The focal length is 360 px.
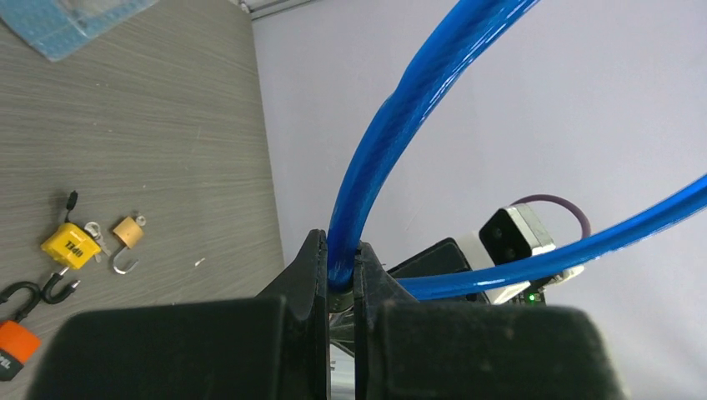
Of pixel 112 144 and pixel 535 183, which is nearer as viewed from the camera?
pixel 112 144

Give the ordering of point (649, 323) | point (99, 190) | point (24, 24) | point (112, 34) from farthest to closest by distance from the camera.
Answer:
1. point (649, 323)
2. point (112, 34)
3. point (99, 190)
4. point (24, 24)

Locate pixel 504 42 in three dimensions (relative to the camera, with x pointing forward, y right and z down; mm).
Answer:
(757, 321, -335)

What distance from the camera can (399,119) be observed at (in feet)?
0.333

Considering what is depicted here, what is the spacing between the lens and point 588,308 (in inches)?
29.56

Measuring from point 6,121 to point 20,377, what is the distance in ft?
0.914

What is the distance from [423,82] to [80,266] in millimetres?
491

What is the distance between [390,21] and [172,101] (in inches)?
20.08

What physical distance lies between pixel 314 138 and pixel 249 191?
21.5cm

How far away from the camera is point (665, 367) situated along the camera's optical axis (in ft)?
2.359

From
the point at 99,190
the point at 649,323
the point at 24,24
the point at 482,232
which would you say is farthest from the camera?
the point at 649,323

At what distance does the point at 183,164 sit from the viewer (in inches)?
24.82

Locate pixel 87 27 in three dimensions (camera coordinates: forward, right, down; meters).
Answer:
(0.415, -0.311, -0.203)

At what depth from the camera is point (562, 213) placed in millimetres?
749

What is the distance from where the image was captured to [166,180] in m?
0.593

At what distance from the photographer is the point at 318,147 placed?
90.5cm

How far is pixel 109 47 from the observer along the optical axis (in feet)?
1.712

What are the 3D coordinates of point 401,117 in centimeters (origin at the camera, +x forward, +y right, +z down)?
(10.1, 1.3, -2.3)

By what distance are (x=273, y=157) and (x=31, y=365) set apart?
64.3 cm

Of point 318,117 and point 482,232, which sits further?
point 318,117

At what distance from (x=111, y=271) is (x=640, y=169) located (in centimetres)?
93.6

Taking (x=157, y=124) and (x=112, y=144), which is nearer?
(x=112, y=144)

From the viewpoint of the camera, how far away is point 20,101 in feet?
1.342
